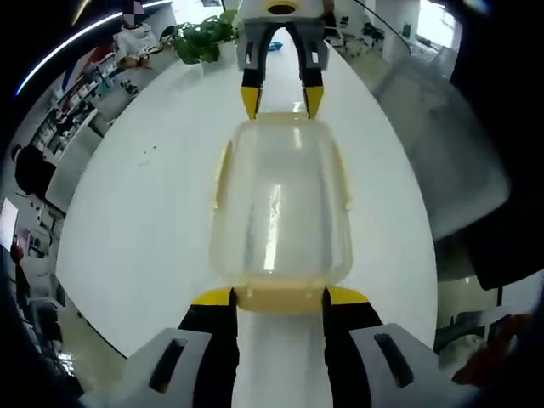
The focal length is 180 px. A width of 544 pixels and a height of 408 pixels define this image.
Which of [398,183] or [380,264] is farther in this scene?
[398,183]

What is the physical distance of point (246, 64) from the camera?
159mm

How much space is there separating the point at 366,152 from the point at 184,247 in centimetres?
35.4

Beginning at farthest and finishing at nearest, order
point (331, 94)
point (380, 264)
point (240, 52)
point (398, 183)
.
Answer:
point (331, 94) → point (398, 183) → point (380, 264) → point (240, 52)

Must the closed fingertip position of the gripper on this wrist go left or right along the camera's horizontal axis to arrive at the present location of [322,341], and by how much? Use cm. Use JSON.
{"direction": "right", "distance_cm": 6.0}

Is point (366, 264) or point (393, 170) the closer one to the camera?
point (366, 264)

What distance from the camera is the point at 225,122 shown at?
37.9 centimetres

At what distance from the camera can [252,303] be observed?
110mm

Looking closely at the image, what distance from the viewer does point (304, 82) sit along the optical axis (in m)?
0.17

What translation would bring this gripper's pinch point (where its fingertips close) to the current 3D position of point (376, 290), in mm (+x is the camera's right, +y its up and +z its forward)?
(135, -64, 70)

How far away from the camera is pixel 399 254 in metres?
0.21

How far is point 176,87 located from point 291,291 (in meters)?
0.88

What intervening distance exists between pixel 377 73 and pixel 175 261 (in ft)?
2.33

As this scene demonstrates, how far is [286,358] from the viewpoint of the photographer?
0.551ft

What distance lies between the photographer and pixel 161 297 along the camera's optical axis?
21.7 cm

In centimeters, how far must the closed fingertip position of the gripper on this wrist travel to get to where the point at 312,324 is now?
12.7

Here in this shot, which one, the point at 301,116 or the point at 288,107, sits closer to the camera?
the point at 301,116

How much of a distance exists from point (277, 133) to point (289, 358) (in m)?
0.29

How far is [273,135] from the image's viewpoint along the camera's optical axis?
0.729 ft

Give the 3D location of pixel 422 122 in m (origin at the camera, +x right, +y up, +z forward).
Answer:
(0.318, 0.178, 0.269)

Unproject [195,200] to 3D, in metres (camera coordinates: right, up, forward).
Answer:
(-0.140, 0.007, 0.289)

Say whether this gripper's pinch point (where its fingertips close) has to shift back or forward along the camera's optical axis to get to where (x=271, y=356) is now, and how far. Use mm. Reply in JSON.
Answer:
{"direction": "forward", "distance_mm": 46}

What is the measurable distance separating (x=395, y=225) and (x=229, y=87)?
574mm

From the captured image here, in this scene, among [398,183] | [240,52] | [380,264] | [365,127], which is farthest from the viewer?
[365,127]

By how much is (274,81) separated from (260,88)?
0.37 metres

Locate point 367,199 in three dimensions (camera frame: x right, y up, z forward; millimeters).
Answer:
(139, 7, 254)

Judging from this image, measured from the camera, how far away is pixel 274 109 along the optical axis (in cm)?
38.1
